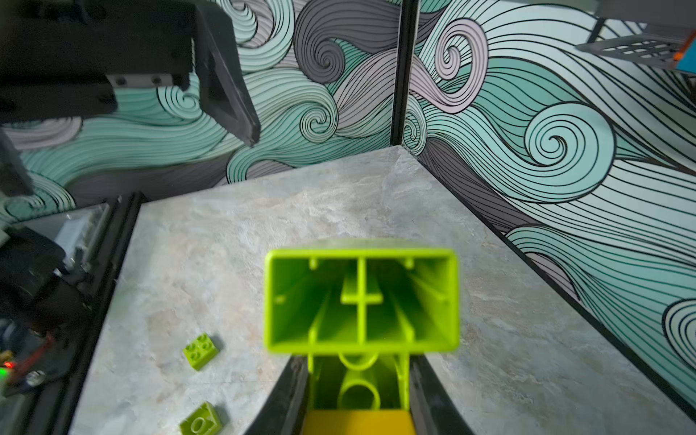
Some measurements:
Please tell me the depth of the point at (x=108, y=187) as seen from the camera.
a. 432 centimetres
b. 113 centimetres
c. 221 centimetres
d. 58 centimetres

d.

Determine whether the point at (x=547, y=20) is positioned at a distance of less than 22 centimetres from the camera.
a. No
b. Yes

a.

depth of the point at (x=185, y=394)
a. 9 centimetres
b. 17 centimetres
c. 32 centimetres

c.

Depth-wise, the point at (x=191, y=68) or the point at (x=486, y=57): which comes first?
a. the point at (x=191, y=68)
b. the point at (x=486, y=57)

a.

depth of the point at (x=112, y=310)
a. 133 centimetres
b. 90 centimetres
c. 41 centimetres
d. 60 centimetres

c.

